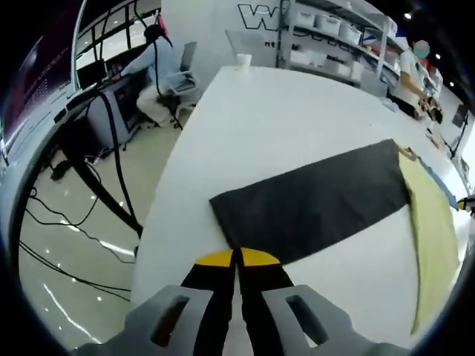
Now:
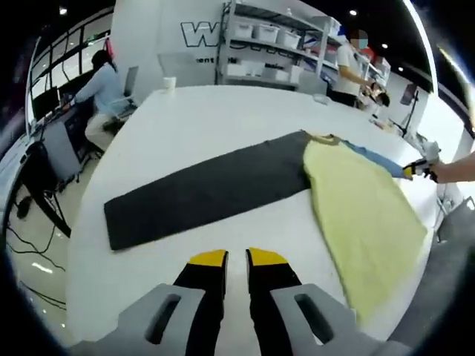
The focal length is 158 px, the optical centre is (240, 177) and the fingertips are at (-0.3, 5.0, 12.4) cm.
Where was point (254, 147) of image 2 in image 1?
[359, 151]
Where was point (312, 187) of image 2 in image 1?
[411, 202]
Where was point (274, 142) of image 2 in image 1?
[374, 147]
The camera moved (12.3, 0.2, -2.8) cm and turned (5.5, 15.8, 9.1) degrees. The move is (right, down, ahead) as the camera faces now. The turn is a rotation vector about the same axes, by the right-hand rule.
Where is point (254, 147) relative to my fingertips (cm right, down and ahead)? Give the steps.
Match in image 1: (359, 151)
Lens distortion: too large to triangulate
Estimated depth ≈ 30.7 cm
Right of the camera ≈ 2.7 cm
Down from the camera ≈ -6.0 cm
Offset = (right, down, depth) - fingertips = (2.7, -6.0, 30.7) - (-0.3, 5.0, 12.4) = (3.0, -11.0, 18.3) cm
Would closing now pinch that exact spot? no
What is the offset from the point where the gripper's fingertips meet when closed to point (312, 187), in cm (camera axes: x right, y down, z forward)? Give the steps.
Match in image 1: (411, 202)
Lens distortion: too large to triangulate
Estimated depth ≈ 23.9 cm
Right of the camera ≈ 11.7 cm
Down from the camera ≈ 1.6 cm
Offset = (right, down, depth) - fingertips = (11.7, 1.6, 23.9) - (-0.3, 5.0, 12.4) = (12.0, -3.4, 11.5) cm
Would closing now pinch that exact spot? no
